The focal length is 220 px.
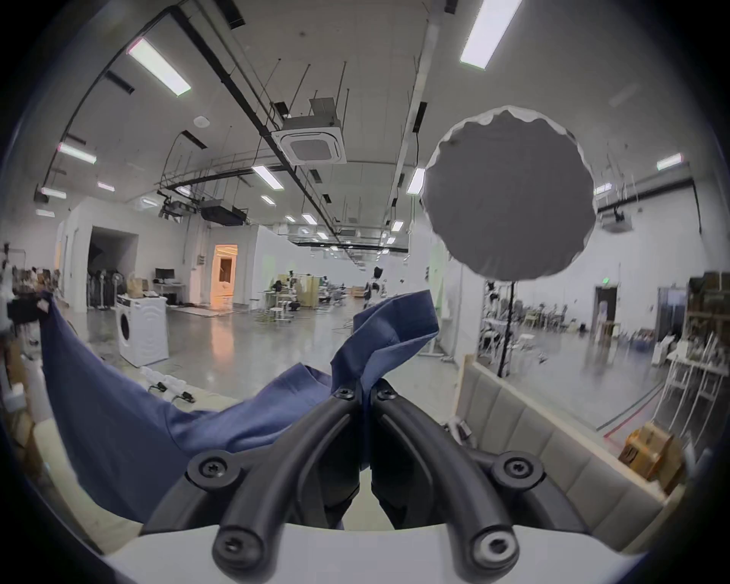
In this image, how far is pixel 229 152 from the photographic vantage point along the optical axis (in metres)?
4.88

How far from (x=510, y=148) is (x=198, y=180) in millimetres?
6504

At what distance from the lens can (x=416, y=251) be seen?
617.9 centimetres

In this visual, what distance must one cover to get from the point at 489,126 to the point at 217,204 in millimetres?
7285

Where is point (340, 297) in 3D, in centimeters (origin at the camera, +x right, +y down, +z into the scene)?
(-85.7, 16.2, 757.5)

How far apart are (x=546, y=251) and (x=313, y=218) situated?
7.81 metres

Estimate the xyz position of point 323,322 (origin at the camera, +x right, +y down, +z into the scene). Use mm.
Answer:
(-1223, 888, 6269)

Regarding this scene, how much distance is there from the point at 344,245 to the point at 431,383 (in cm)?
610.3

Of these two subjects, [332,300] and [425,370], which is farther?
[332,300]

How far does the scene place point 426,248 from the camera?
613.8cm

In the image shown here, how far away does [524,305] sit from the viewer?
7.71 m

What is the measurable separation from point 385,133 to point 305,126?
318.7 cm

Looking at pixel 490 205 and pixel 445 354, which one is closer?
pixel 490 205

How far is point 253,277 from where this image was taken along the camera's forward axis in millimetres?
6616

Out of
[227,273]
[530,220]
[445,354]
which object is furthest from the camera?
[227,273]

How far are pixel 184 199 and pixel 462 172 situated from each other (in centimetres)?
830.8

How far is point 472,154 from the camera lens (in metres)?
0.70

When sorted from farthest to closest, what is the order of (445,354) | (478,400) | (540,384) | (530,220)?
(445,354) > (540,384) > (478,400) > (530,220)

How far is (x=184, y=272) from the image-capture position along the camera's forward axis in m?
5.90

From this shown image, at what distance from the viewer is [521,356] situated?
386.9cm

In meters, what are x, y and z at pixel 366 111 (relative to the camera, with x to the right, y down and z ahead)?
(0.036, -4.249, 3.923)

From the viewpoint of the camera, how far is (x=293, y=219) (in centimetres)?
794.7

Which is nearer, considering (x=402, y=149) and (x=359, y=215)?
(x=402, y=149)
